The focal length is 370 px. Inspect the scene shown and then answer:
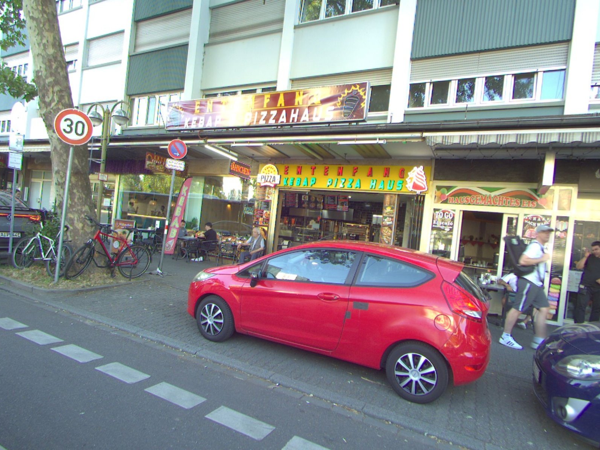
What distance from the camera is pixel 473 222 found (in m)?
13.4

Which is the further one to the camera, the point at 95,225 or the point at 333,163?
the point at 333,163

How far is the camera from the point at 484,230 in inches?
531

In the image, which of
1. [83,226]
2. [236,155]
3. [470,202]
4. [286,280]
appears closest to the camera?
[286,280]

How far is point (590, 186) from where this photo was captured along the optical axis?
7900 mm

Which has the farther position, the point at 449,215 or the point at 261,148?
the point at 261,148

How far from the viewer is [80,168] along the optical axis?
6299 millimetres

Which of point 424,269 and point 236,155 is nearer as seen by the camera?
point 424,269

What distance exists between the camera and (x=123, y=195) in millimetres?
14570

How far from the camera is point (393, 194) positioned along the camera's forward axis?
31.8ft

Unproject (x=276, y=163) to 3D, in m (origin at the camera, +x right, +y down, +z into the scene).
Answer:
(-0.72, -1.80, 11.26)

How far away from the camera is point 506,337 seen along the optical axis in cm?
610

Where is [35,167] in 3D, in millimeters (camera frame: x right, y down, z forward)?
(-12915, -2732, 17404)

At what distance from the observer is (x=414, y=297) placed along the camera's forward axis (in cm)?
378

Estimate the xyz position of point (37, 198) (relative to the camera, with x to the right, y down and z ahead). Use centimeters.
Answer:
(-1289, -127, 1751)

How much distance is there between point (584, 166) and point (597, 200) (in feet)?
3.30

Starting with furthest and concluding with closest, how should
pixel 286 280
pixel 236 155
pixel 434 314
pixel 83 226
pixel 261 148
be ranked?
pixel 236 155 > pixel 261 148 > pixel 83 226 > pixel 286 280 > pixel 434 314

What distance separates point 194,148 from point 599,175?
391 inches

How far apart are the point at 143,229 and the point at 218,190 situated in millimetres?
3541

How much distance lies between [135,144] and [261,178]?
3.92 m

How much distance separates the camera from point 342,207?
13769 mm

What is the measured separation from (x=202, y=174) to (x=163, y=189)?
9.64 metres

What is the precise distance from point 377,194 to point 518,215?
10.6 feet
